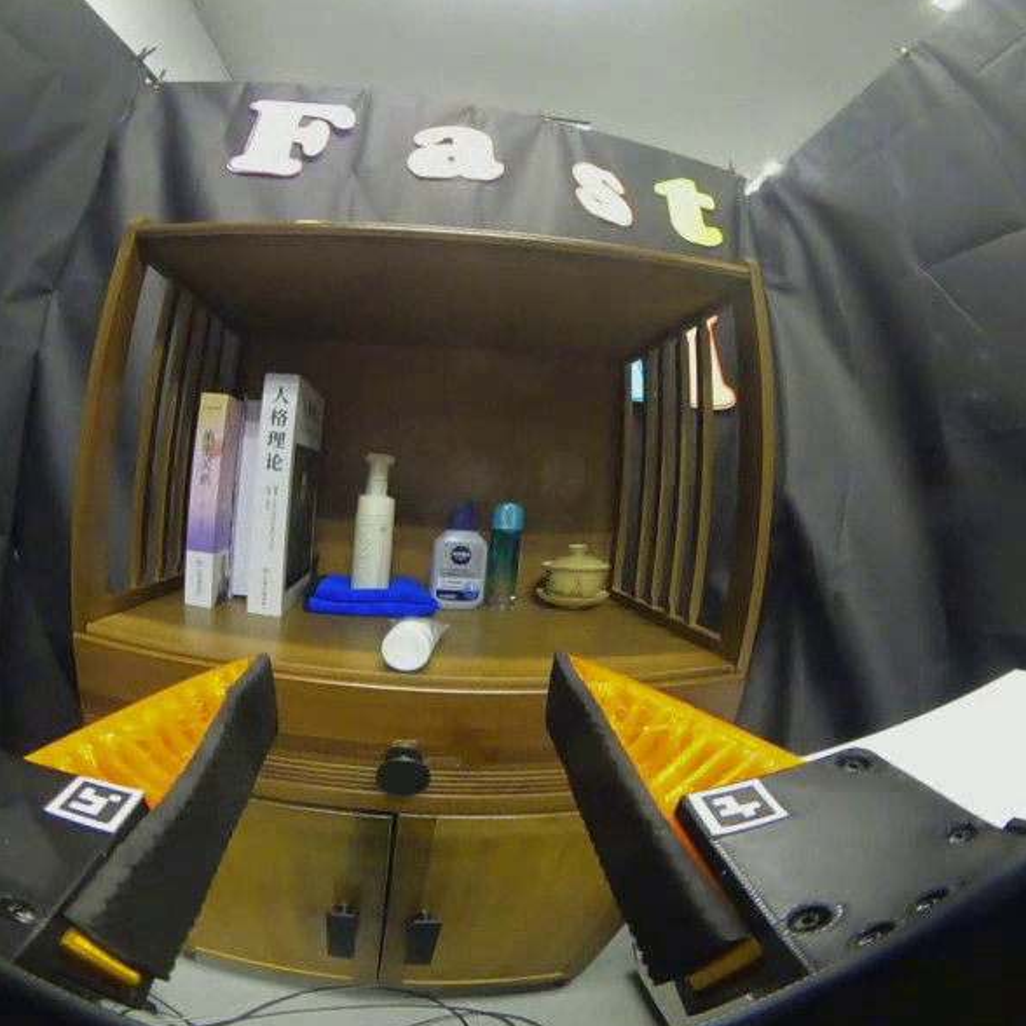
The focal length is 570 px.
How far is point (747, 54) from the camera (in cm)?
138.8
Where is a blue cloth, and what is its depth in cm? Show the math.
Location: (403, 601)
Edges: (311, 593), (435, 599)
Size in the image = √((435 - 311)² + (599 - 593)²) = 124 px
Physical size ≈ 12.8 cm
Depth = focal length · physical size / size in the image = 570 · 12.8 / 124 = 58.8 cm
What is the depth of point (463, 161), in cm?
130.0
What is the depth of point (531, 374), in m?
0.775
